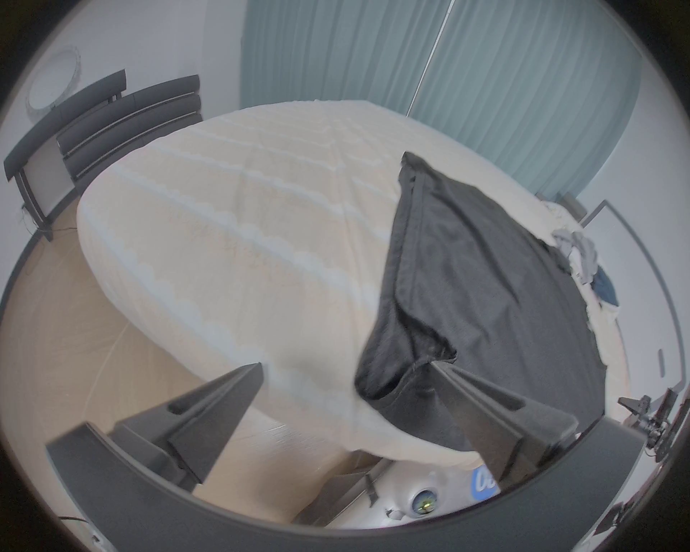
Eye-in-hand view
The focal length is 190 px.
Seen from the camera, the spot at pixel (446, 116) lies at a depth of 102 centimeters.
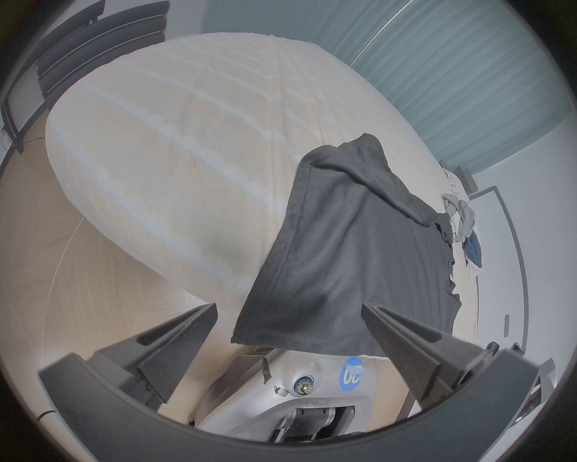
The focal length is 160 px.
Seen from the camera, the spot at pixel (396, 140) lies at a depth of 42 centimeters.
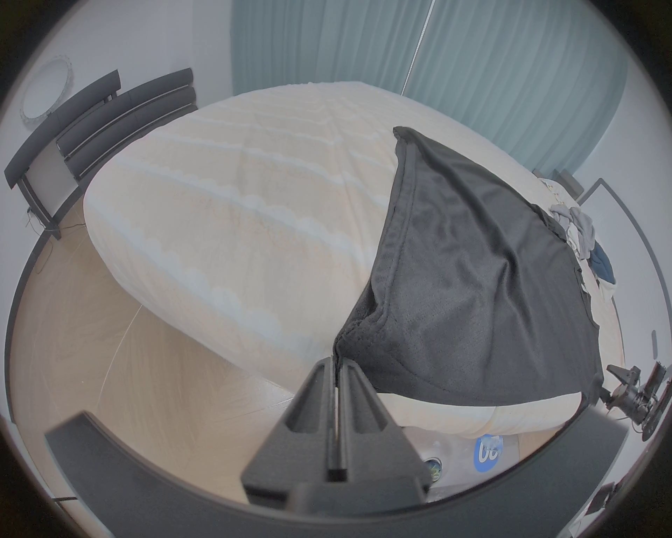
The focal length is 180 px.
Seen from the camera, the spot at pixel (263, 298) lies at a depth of 11 centimeters.
